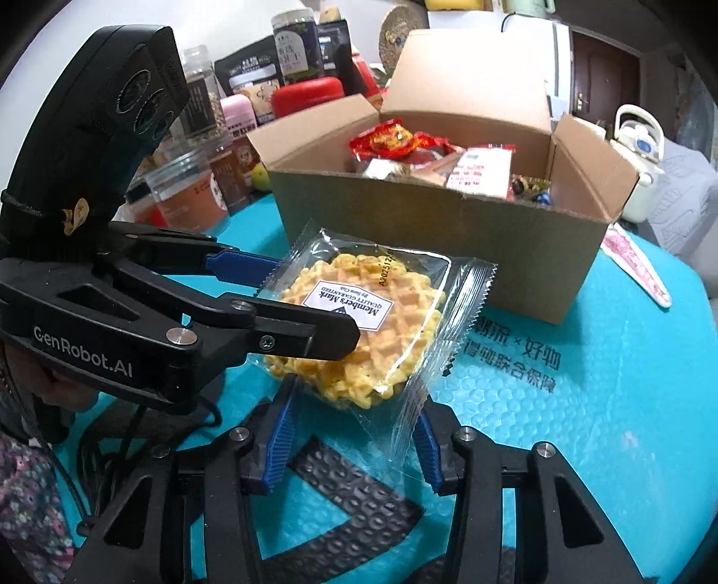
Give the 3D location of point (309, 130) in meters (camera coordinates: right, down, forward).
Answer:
(-0.041, -0.164, 0.219)

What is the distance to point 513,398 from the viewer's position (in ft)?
0.426

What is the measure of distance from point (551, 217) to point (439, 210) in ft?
0.205

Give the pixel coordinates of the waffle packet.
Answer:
(359, 315)

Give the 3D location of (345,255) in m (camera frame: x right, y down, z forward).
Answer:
(-0.004, -0.027, 0.146)

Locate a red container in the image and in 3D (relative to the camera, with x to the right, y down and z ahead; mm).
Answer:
[310,92], at (-52, -260, 259)

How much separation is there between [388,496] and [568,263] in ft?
0.517

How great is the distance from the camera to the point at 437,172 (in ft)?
0.748

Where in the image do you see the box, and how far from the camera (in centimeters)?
(426, 225), 15.0 centimeters

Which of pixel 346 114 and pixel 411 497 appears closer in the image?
pixel 411 497

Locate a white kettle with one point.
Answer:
(637, 148)

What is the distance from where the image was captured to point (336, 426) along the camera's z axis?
13.6 cm

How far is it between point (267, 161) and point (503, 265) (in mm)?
182

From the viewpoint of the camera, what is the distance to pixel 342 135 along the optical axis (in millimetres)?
256

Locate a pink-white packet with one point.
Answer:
(637, 270)

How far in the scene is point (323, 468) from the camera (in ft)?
0.396

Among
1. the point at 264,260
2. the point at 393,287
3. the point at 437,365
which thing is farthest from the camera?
the point at 264,260

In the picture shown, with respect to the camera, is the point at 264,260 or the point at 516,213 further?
the point at 264,260

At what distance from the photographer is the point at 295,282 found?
144 mm

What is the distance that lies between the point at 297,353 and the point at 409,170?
226 mm

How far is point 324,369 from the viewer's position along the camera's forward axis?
114 millimetres

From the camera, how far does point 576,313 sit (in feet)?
0.522
